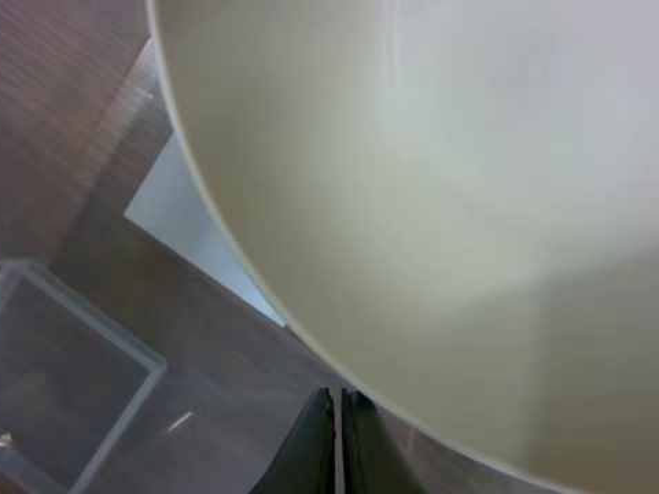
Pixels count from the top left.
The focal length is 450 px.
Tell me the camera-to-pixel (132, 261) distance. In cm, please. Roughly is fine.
around 17cm

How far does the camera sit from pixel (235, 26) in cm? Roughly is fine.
around 10cm

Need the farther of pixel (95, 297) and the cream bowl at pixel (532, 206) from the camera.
pixel (95, 297)

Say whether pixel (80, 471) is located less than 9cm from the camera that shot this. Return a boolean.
false

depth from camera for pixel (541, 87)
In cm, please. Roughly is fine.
around 13cm

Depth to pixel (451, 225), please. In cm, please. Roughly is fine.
around 13cm

